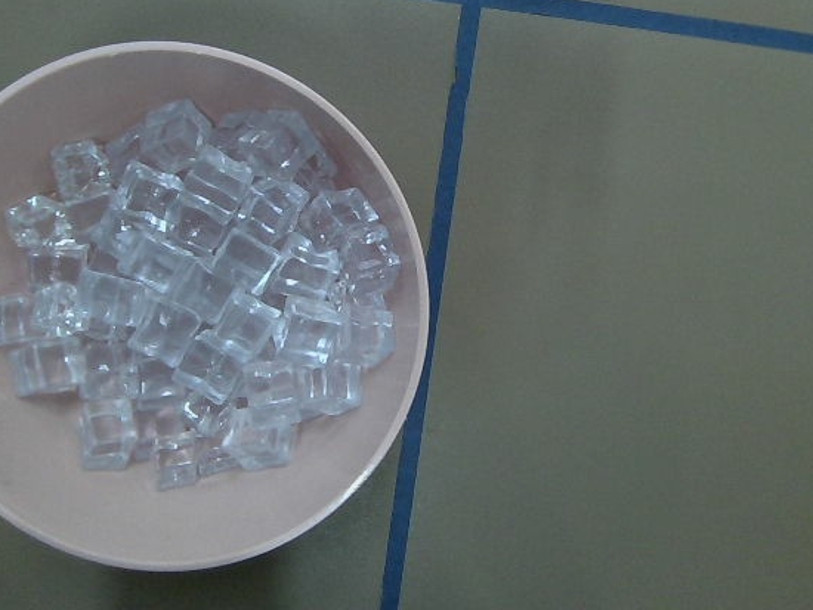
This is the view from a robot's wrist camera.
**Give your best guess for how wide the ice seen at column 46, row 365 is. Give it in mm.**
31 mm

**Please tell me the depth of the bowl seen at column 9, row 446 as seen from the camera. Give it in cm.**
28.6 cm

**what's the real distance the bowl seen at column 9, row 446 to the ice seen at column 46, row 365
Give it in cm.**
3.7 cm

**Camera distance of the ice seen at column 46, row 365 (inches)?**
12.0 in

